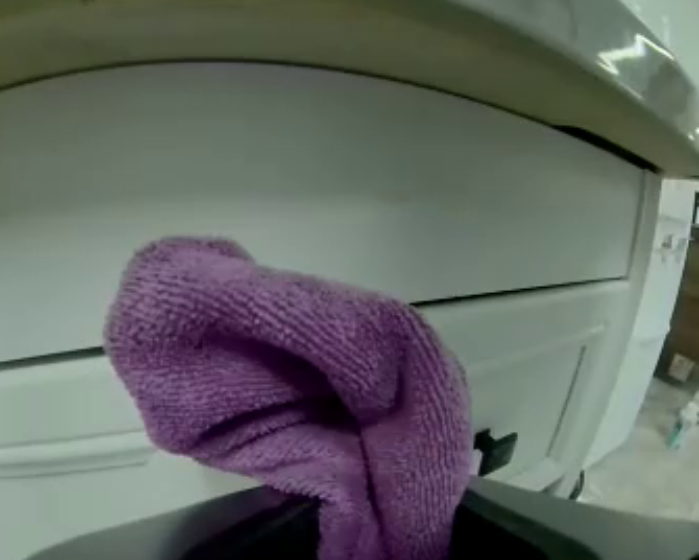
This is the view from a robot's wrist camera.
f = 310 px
How far off is the white cabinet at pixel (130,189) from whoever took this picture (centimeters)?
Answer:
Its depth is about 9.3 cm.
How far away does pixel (568,262) sit from the point where this was shot (centimeters)?
Answer:
It's about 17.7 cm away.
how far away is pixel (161,113) from the camera in this shot
I need it in centimeters.
Answer:
Maybe 9.2 cm.
Depth estimate for pixel (101,395), please. I need it in centimeters.
Answer:
10.1 cm from the camera.
what depth is pixel (253,249) at
I need it in centimeters.
Answer:
Depth: 11.2 cm.
Please estimate how far the white cabinet at pixel (130,189) lies from pixel (568,262). I need it in centimeters.
Answer:
Just about 22.9 cm.
